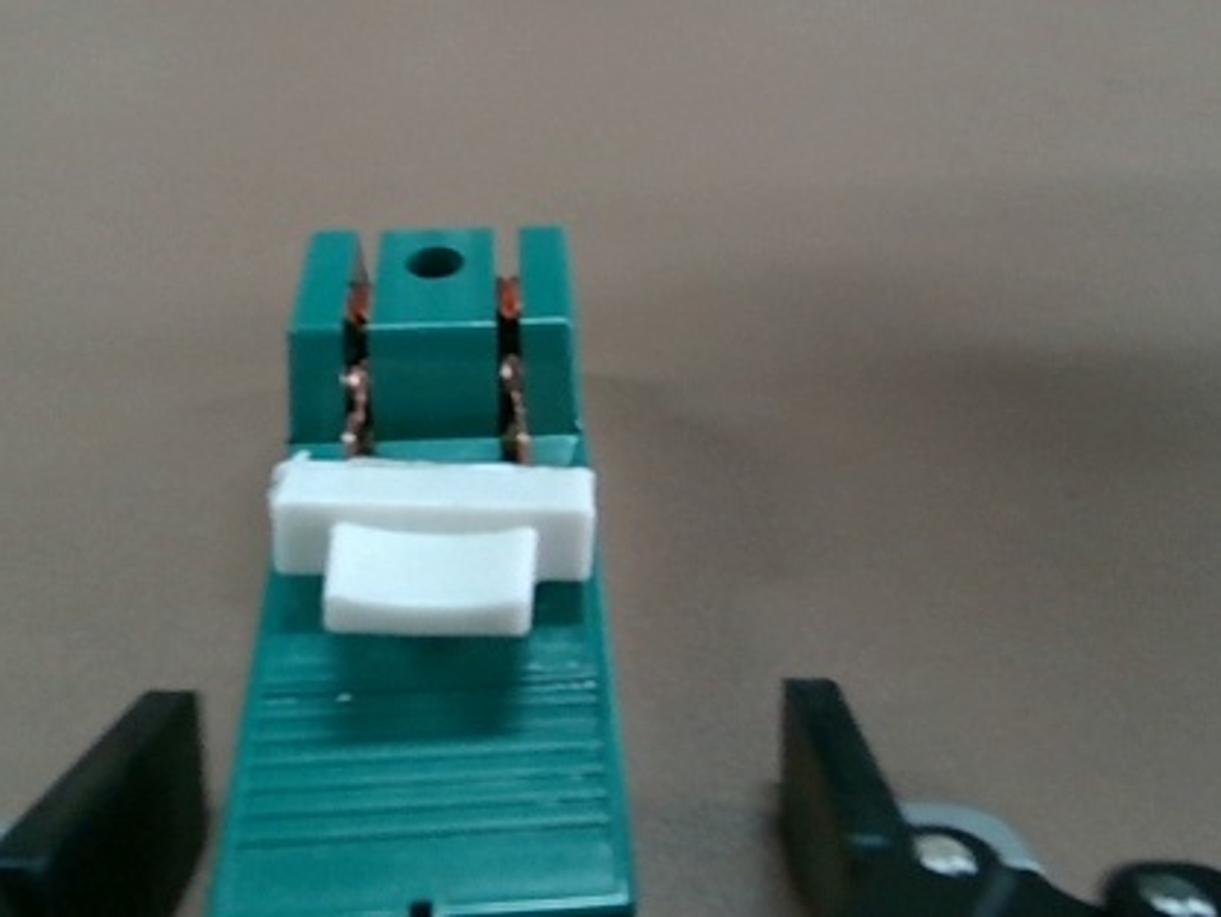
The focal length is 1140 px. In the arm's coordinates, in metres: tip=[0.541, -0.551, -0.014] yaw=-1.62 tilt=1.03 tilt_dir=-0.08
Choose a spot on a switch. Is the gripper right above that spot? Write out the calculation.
Switch: pixel (427, 746)
Going straight down, the gripper lands at: (496, 721)
Error right in the image: about -0.005 m
Error up in the image: about -0.027 m
Image right, in the arm's axes = (cos(yaw), sin(yaw)) = (cos(-1.62), sin(-1.62)) = (-0.049, -0.999)
Image up, in the arm's axes = (-sin(yaw), cos(yaw)) = (0.999, -0.049)
Move = error right * image right + error up * image up = -0.005 * (-0.049, -0.999) + (-0.027) * (0.999, -0.049) = (-0.027, 0.006) m
Goal = tip + move = (0.541, -0.551) + (-0.027, 0.006) = (0.514, -0.545) m
Distance to move = sqrt((-0.027)^2 + 0.006^2) = 0.028 m
Lined up (within 0.02 m)? 0.028 >= 0.02, so no
